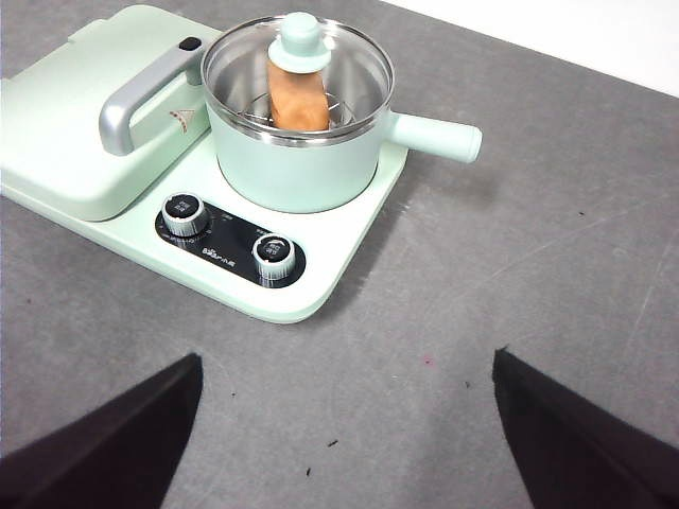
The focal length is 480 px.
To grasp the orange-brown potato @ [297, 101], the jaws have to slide left.
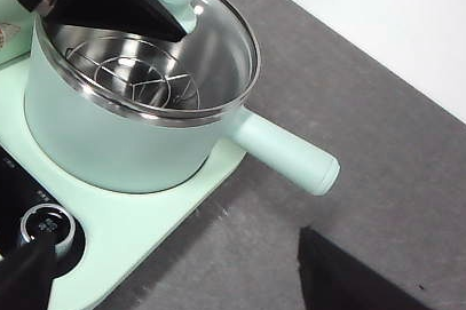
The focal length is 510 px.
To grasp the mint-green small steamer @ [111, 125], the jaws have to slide left.
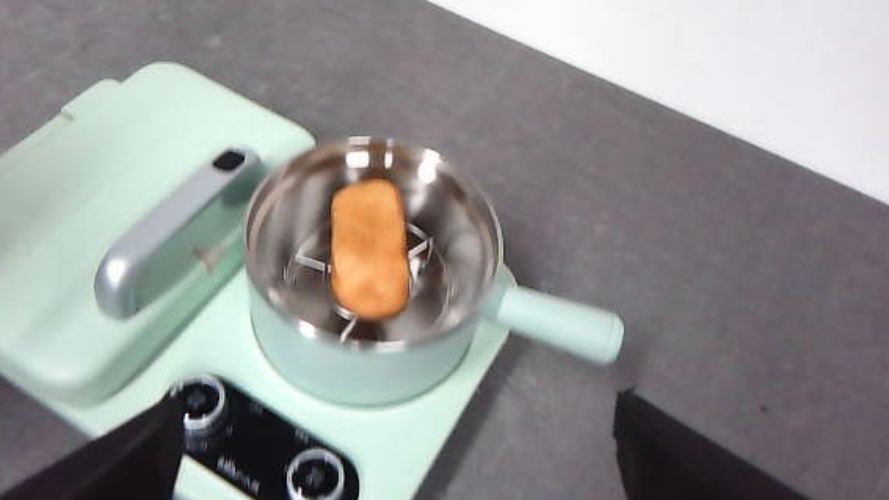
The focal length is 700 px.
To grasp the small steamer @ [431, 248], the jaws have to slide right.
